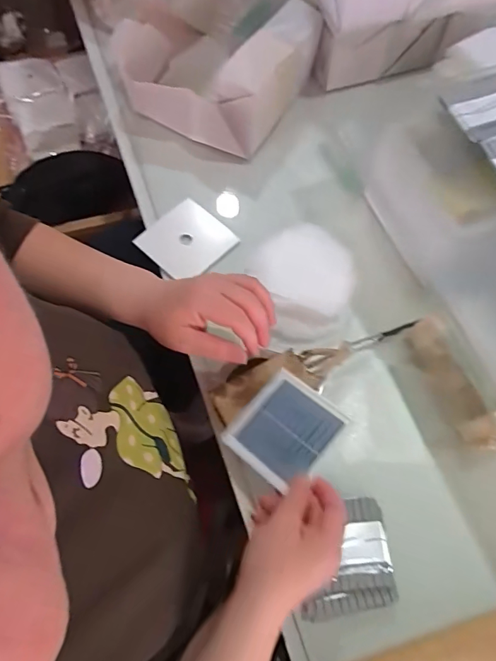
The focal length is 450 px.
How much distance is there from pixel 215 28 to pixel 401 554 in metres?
0.800

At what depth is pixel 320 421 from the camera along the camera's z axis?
0.433 meters

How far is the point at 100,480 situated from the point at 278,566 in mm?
153

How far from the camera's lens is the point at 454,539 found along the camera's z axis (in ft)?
1.451

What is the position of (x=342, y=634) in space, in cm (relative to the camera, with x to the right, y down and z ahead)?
(8.7, 28.0, 41.0)

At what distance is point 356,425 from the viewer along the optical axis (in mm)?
493

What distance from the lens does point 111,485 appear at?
12.05 inches

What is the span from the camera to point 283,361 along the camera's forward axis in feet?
1.579

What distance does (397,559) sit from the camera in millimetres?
442

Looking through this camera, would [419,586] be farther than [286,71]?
No

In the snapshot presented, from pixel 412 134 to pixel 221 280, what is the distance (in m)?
0.307

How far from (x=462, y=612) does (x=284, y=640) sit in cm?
16.8

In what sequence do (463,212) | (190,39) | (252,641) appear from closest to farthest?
(252,641)
(463,212)
(190,39)

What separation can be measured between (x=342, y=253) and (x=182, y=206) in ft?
0.738

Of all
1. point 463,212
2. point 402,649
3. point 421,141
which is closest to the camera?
point 402,649

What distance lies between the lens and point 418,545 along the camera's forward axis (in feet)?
1.463

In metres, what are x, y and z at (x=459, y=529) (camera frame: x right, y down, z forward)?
(0.212, 0.199, 0.445)

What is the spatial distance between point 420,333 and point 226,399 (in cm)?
23.6

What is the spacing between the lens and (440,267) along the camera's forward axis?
46.6cm

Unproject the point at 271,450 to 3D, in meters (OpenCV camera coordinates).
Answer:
(0.023, 0.115, 0.429)

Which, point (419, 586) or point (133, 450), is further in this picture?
point (419, 586)

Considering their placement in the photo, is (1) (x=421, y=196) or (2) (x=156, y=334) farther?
(1) (x=421, y=196)

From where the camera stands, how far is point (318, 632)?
0.411m
